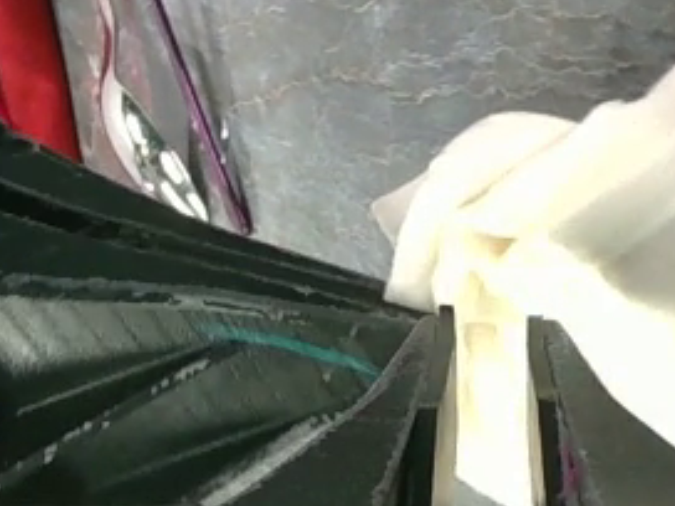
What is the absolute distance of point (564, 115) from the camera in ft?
0.576

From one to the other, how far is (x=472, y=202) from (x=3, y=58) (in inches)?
13.35

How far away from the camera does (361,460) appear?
9.3 cm

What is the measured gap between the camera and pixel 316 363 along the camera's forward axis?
0.170 m

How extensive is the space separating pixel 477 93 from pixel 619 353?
7.0 centimetres

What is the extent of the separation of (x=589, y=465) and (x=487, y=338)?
0.080m

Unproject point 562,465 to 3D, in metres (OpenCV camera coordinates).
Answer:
(0.022, 0.020, 0.092)

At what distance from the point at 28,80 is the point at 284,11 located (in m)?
0.226

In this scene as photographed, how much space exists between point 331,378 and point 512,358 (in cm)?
3.2

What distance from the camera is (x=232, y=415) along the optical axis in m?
0.175

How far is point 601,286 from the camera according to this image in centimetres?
14.2

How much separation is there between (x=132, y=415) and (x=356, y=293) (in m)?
0.042

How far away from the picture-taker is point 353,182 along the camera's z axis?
253mm

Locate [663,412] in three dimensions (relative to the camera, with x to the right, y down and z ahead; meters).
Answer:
(0.050, 0.025, 0.145)

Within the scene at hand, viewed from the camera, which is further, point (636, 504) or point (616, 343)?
point (616, 343)

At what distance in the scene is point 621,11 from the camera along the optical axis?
15.6 cm

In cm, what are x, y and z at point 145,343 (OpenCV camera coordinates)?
(-3.0, 1.4, 16.4)

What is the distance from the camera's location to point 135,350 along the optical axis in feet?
0.542

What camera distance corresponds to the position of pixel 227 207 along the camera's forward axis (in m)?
0.325
